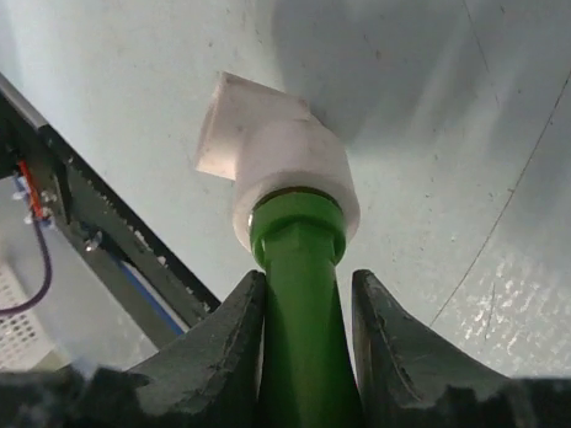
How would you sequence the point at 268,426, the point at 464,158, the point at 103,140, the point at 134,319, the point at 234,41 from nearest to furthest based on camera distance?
the point at 268,426, the point at 464,158, the point at 234,41, the point at 103,140, the point at 134,319

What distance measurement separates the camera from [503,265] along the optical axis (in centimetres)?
15.6

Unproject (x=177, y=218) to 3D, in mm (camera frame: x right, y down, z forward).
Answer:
(-63, 3, 317)

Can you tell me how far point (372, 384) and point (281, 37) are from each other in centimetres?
13.5

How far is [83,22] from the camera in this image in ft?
0.99

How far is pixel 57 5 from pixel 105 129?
76mm

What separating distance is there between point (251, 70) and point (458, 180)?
0.09m

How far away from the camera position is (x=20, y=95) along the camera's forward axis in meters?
0.46

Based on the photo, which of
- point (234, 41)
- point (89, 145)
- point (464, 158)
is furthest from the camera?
point (89, 145)

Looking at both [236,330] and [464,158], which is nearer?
[236,330]

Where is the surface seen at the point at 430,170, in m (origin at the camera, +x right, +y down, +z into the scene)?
(0.045, -0.014, 0.162)

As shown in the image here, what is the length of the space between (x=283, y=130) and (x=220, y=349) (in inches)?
3.55

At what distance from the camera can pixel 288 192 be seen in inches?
5.94

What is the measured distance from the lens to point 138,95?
0.946 feet

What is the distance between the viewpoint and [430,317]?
0.19 m

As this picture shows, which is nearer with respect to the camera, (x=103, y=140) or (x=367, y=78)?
(x=367, y=78)

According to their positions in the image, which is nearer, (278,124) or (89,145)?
(278,124)

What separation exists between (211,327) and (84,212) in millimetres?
375

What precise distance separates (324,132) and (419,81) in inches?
1.28

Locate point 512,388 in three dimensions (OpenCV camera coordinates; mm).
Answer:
(15, 12, 34)

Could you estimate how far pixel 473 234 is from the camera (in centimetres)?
15.9

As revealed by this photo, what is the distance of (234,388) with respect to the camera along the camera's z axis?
8.3cm

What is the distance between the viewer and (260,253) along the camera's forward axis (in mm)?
147
